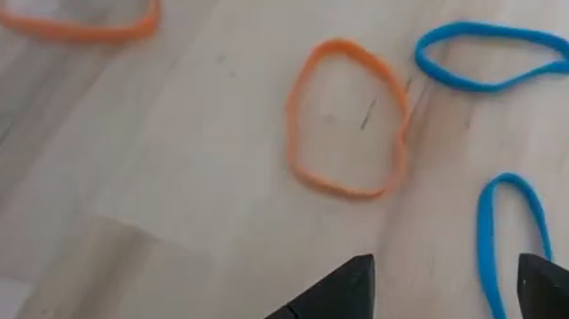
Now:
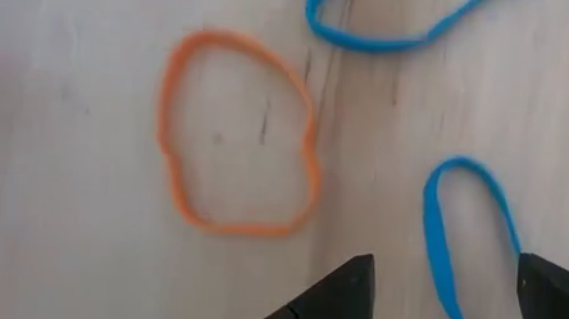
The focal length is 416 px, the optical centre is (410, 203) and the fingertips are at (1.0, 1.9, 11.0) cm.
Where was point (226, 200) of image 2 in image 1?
[325, 165]
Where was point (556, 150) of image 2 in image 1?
out of view
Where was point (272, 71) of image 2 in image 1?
[382, 81]
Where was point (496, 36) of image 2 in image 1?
[544, 101]
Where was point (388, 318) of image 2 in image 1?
[437, 291]
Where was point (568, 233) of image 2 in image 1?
out of view
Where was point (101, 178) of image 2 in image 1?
[233, 126]
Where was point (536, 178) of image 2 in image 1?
[565, 206]
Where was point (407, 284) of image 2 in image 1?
[456, 265]
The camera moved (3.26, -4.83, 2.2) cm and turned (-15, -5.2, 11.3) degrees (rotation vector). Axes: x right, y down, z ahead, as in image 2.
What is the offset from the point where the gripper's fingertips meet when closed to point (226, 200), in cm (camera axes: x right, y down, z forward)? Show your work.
Match in image 1: (325, 165)
Lens distortion: small
With the camera's turn undone = (325, 165) rotated by (15, 5.2, -11.3) degrees = (343, 67)
Disparity in y = 67 - 200 = -133 px
Pixels from centre = 67 - 203 = -136 px
Depth = (focal length * move down - pixels from centre * move ahead) / disparity = (416 * (-4.83) - (-136) * 2.2) / (-133) = (-2009.28 - (-299.2)) / (-133) = -1710.08 / (-133) = 12.9 cm
Right of the camera = (x - centre x) * depth / focal length = (226 - 410) * 12.9 / 416 = -5.7 cm
Down from the camera = (y - centre y) * depth / focal length = (200 - 203) * 12.9 / 416 = -0.1 cm
From the fingertips = (right, down, depth) - fingertips = (-5.7, -0.1, 12.9) - (1.0, 1.9, 11.0) = (-6.7, -2.0, 1.9) cm
Between the fingers? no
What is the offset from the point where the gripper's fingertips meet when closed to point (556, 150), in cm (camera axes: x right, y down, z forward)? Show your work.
Match in image 1: out of view, so can't triangulate
Estimated depth: about 13.9 cm
Right of the camera = (x - centre x) * depth / focal length = (556 - 410) * 13.9 / 416 = 4.9 cm
Down from the camera = (y - centre y) * depth / focal length = (150 - 203) * 13.9 / 416 = -1.8 cm
From the fingertips = (right, down, depth) - fingertips = (4.9, -1.8, 13.9) - (1.0, 1.9, 11.0) = (3.9, -3.7, 2.9) cm
Between the fingers? no
